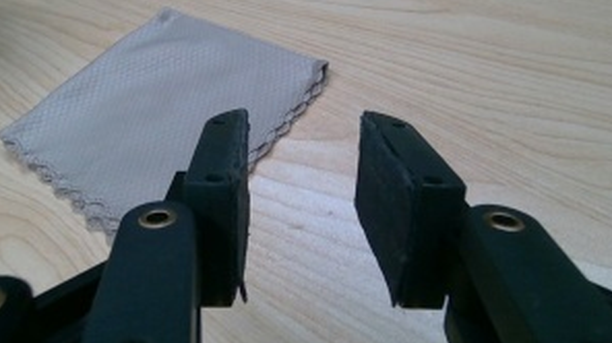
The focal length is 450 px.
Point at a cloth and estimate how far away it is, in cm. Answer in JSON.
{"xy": [141, 108], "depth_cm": 23.5}
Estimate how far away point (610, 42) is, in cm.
20.6
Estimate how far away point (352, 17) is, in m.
0.255
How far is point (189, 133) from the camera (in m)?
0.217
